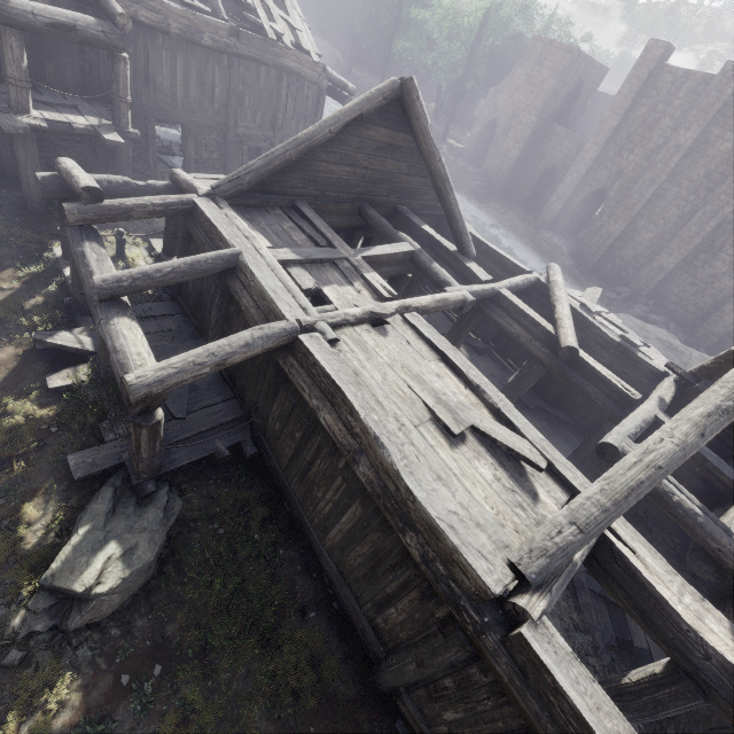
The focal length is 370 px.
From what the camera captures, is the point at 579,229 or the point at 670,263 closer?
the point at 670,263

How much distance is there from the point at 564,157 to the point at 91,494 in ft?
120

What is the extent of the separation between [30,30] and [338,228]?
825 cm

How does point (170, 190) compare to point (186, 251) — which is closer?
point (186, 251)

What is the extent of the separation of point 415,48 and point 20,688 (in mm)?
51144

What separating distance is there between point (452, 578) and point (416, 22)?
1958 inches

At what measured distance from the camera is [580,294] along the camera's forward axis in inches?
521

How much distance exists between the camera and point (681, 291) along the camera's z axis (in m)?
24.7

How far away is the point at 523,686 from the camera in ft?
12.8

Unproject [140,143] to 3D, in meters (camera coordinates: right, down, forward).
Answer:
(-8.18, -8.05, 13.25)

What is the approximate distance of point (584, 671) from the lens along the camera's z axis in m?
3.74

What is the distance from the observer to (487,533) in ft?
15.1

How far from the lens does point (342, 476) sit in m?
5.80

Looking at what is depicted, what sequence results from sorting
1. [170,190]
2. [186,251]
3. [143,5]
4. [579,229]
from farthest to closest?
[579,229] → [143,5] → [170,190] → [186,251]

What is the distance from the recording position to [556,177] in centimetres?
3041

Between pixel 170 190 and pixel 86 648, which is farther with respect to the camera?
pixel 170 190

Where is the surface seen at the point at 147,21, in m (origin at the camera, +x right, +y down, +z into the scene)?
(-6.83, -10.75, 11.41)

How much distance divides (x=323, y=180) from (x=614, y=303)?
82.5 feet

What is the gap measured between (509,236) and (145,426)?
30.9 meters

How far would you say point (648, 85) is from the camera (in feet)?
79.3

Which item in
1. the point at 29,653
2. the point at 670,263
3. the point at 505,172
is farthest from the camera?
the point at 505,172

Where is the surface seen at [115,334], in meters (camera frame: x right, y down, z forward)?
(-3.96, -0.51, 5.77)

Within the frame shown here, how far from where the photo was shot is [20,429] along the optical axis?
675 centimetres
